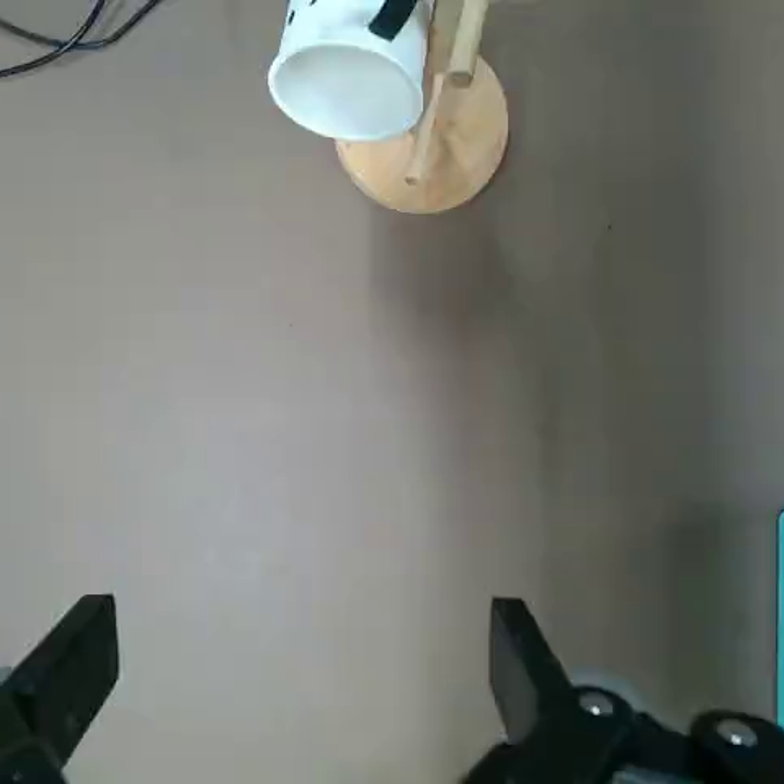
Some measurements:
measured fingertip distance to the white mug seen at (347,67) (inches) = 12.3
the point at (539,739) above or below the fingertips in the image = below
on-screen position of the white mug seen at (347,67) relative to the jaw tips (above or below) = above
